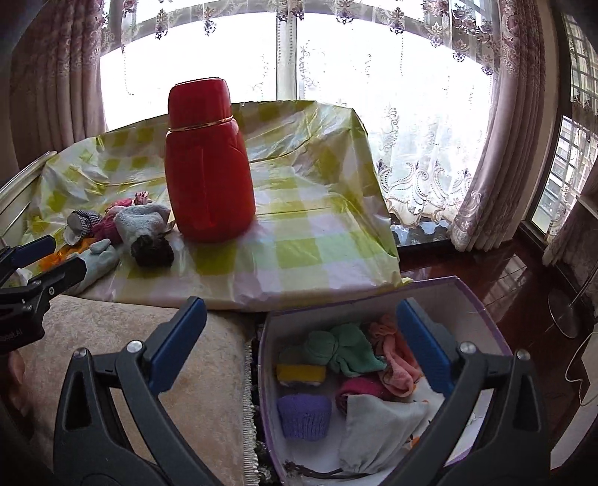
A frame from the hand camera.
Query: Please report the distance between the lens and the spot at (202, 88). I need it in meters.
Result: It's 0.224 meters away.
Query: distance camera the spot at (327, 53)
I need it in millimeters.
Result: Somewhere near 609 millimeters.
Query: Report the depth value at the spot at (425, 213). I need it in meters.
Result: Looks like 1.174 meters.
